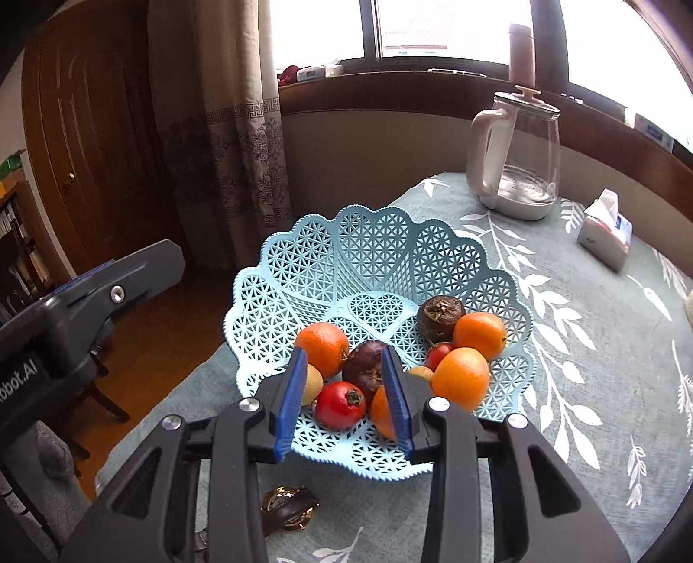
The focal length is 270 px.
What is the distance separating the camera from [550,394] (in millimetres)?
154

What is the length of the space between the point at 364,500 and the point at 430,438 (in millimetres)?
106

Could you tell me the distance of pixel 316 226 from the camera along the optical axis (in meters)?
0.225

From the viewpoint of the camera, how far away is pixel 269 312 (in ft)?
0.626

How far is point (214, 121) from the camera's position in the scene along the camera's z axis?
0.749 meters

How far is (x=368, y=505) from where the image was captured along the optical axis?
12.1 cm

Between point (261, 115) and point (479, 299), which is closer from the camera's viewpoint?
point (479, 299)

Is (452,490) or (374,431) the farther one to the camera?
(374,431)

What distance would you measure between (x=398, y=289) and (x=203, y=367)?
0.190 meters

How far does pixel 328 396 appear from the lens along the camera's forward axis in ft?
0.461

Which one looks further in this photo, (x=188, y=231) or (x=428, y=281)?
(x=188, y=231)

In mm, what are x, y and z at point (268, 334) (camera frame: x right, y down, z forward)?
(-53, 34, 181)

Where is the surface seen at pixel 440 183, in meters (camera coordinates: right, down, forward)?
(0.166, -0.176, 0.414)

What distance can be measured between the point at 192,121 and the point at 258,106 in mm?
497

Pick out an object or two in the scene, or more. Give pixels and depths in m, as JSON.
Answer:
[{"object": "fruit-filled basket", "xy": [368, 259], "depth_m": 0.246}]

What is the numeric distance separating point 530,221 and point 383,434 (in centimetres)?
38.5

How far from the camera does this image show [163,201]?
3.961 ft

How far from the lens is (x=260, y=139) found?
0.726m
